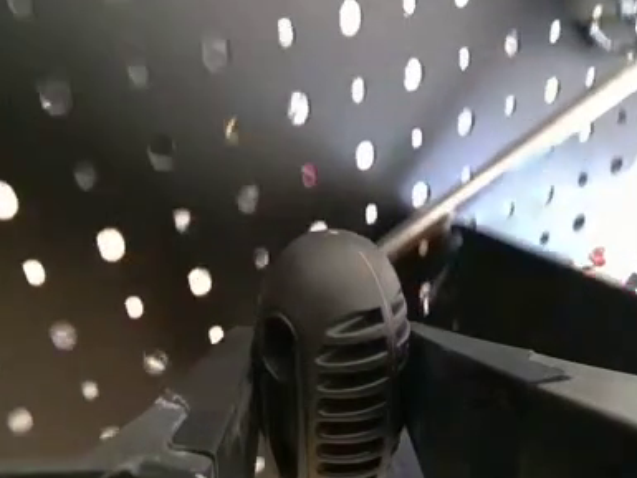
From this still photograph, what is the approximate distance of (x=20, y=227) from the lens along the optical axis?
111mm

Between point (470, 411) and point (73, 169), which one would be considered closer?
point (470, 411)

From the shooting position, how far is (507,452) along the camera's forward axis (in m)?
0.063

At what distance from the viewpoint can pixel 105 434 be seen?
0.138 meters

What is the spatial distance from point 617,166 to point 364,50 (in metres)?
0.127

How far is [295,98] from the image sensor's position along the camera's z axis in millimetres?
134

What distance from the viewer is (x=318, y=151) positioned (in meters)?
0.142

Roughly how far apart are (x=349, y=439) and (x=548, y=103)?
135mm

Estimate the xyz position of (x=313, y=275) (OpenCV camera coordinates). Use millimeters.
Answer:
(-1, 6, 90)

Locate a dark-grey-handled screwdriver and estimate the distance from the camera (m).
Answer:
(326, 372), 0.087 m

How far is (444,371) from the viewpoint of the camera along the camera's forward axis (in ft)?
0.268

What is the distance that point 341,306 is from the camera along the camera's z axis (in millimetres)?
87

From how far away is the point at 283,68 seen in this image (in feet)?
0.424

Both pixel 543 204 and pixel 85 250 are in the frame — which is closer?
pixel 85 250

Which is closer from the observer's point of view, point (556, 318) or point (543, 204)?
point (556, 318)

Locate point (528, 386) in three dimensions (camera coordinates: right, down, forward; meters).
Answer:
(0.024, 0.017, 0.062)

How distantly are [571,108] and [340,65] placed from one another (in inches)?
2.71
